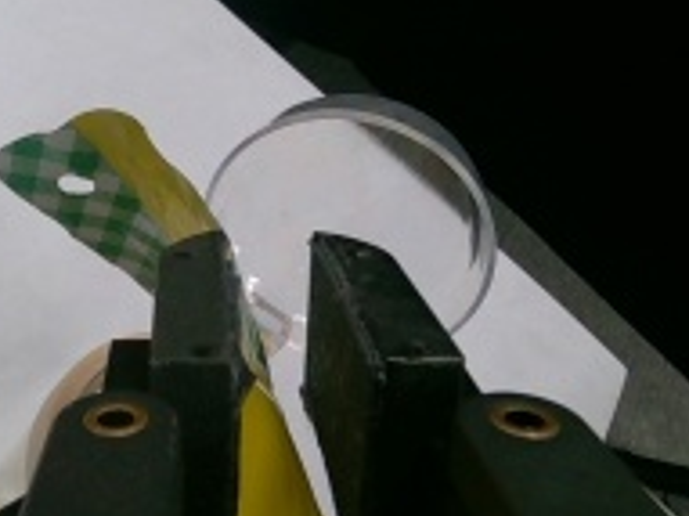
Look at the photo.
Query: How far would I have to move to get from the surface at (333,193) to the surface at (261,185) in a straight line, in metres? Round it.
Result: approx 0.02 m
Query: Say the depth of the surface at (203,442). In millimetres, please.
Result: About 79 mm from the camera.
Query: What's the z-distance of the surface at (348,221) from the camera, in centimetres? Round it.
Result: Estimated at 22 cm.
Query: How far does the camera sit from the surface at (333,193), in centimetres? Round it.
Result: The depth is 21 cm.
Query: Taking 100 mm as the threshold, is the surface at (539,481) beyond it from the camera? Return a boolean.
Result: false
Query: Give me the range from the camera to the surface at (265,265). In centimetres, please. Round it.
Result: 23 cm, roughly.
